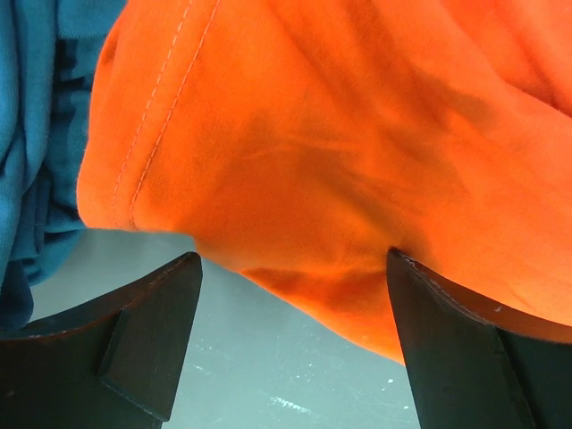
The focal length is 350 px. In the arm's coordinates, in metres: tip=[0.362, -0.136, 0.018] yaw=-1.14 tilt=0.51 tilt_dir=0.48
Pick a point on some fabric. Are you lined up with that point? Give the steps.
Fabric: at (308, 138)
Where the gripper would land: (292, 259)
Offset right in the image ≈ 0.007 m
Offset up in the image ≈ 0.053 m
Image right, in the arm's axes = (cos(yaw), sin(yaw)) = (cos(-1.14), sin(-1.14)) = (0.418, -0.909)
Image up, in the arm's axes = (-sin(yaw), cos(yaw)) = (0.909, 0.418)
Move = offset right * image right + offset up * image up = 0.007 * (0.418, -0.909) + 0.053 * (0.909, 0.418) = (0.051, 0.016) m
Target = tip + move = (0.362, -0.136) + (0.051, 0.016) = (0.413, -0.120) m
Distance to move = sqrt(0.051^2 + 0.016^2) = 0.053 m
Lined up (within 0.02 m)? 0.053 >= 0.02, so no
